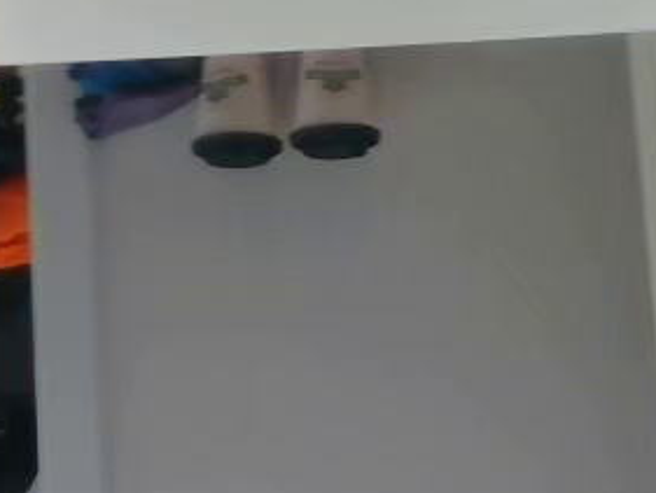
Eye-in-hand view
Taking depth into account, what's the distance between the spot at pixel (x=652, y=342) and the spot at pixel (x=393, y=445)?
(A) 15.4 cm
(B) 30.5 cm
B
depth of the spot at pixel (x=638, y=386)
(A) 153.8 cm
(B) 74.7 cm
A
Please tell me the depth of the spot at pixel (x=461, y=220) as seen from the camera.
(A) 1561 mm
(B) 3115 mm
A
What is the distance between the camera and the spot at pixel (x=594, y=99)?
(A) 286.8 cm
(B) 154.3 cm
B
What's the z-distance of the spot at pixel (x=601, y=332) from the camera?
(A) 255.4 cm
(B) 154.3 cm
B
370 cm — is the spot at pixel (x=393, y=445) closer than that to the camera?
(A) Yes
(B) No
A
